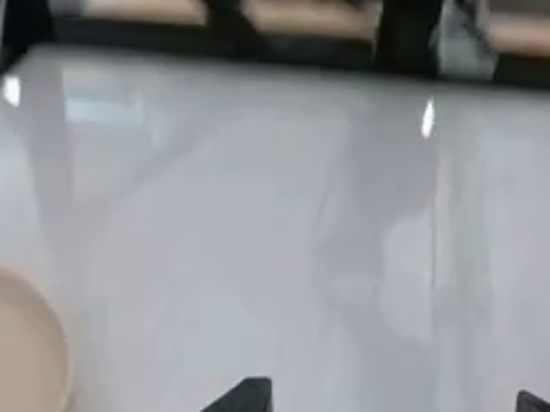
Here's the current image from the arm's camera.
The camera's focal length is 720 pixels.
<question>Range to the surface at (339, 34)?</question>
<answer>71.3 centimeters</answer>
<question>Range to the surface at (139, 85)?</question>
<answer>64.9 centimeters</answer>
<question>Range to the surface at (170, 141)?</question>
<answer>57.7 centimeters</answer>
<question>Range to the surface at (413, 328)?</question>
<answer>41.7 centimeters</answer>
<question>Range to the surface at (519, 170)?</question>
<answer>55.3 centimeters</answer>
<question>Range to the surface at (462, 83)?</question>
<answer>66.6 centimeters</answer>
